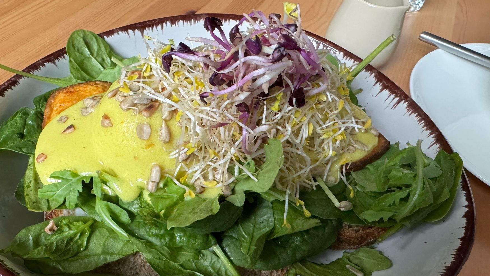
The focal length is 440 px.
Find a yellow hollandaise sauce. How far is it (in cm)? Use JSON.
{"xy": [106, 145], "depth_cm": 20.7}
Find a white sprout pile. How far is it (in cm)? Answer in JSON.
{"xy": [251, 102], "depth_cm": 19.9}
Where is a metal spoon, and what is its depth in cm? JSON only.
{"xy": [457, 49], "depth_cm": 32.1}
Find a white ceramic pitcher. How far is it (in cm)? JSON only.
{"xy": [368, 20], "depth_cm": 29.3}
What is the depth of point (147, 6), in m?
0.38
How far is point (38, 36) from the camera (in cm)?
33.6
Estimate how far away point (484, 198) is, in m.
0.27
